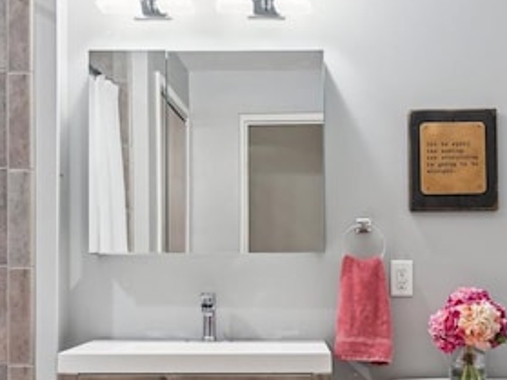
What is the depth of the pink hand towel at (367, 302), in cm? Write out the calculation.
Endpoints: (369, 257), (362, 363)
Real span ~ 34.1 cm
Span in pixels = sqrt((369 - 362)**2 + (363 - 257)**2) = 106 px
Focal length ~ 840 px
Distance from the camera = focal length * real span / span in pixels = 840 * 34.1 / 106 = 270.2 cm
